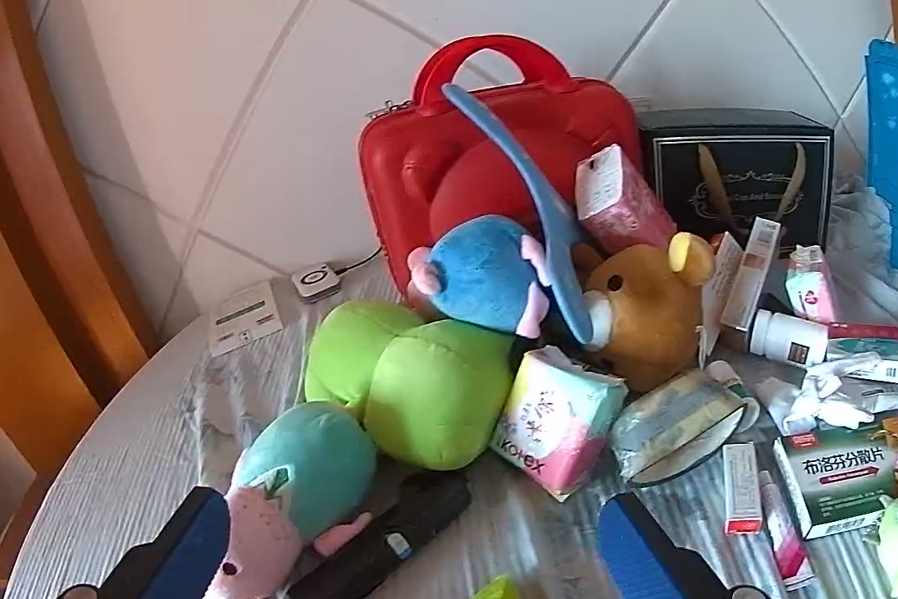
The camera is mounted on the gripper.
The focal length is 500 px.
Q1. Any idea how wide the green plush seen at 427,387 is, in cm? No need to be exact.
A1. 10 centimetres

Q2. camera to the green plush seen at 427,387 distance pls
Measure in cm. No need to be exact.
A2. 34 centimetres

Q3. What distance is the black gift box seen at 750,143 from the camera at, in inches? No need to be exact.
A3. 17 inches

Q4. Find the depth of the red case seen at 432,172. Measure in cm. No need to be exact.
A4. 44 centimetres

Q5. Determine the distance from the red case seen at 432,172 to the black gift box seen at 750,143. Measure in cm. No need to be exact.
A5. 37 centimetres

